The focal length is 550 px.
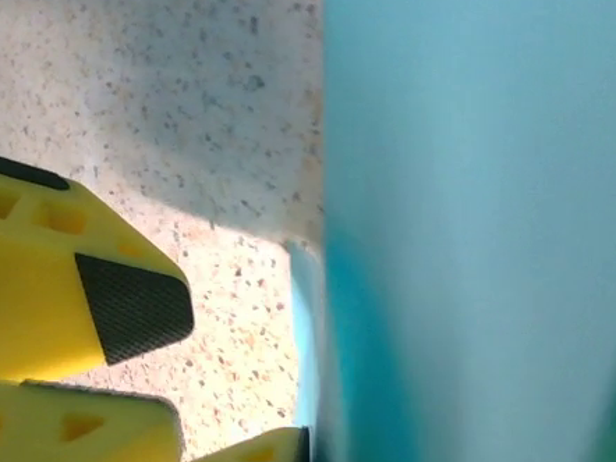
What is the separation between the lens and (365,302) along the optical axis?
107 mm

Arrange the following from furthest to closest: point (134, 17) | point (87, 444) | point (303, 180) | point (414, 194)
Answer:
point (134, 17) → point (303, 180) → point (414, 194) → point (87, 444)

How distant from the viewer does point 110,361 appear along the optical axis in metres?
0.117

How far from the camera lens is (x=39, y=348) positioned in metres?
0.113

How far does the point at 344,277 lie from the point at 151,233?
0.284 ft

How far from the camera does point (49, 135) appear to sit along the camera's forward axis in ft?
0.740

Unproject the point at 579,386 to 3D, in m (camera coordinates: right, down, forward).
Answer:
(0.039, 0.022, 0.076)

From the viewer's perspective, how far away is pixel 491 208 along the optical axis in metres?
0.083

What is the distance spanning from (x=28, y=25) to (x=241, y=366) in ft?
0.533

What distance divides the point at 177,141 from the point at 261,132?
0.123 feet

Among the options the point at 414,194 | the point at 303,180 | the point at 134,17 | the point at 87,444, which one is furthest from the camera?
the point at 134,17

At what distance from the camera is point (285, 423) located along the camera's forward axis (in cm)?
14.1

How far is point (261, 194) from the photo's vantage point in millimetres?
128

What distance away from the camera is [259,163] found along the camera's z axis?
0.126m

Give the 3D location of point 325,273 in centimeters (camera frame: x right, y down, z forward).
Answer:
(0.4, 0.9, 11.7)

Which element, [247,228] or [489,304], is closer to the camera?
[489,304]

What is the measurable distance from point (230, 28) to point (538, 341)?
9.2 centimetres

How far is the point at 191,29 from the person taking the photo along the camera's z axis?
136 millimetres

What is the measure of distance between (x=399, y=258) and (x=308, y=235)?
0.026 m

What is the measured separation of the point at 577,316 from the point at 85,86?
172 millimetres

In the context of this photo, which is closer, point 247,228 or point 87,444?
point 87,444

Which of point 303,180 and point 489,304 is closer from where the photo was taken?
point 489,304

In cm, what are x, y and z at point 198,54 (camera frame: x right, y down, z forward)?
(-2.7, -4.3, 13.5)
